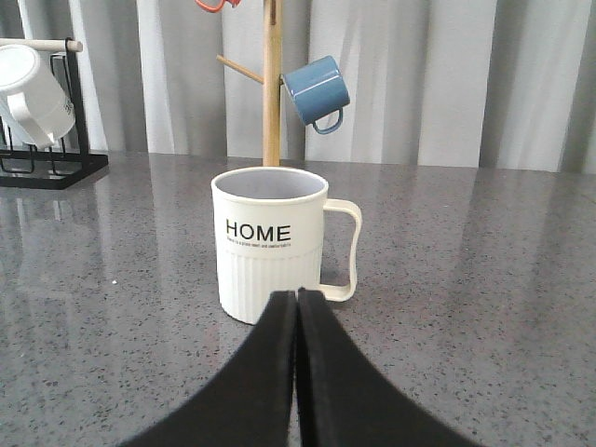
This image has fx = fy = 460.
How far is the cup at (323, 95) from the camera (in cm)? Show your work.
Actual size: about 7.0 cm
Edges: (295, 108), (346, 86)
Apparent size = sqrt((346 - 295)^2 + (108 - 86)^2) = 56 px
Distance from the camera = focal length * actual size / apparent size = 460 * 7.0 / 56 = 57.5 cm
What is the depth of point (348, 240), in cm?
47.1
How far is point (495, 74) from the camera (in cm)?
70.0
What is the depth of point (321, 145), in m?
0.755
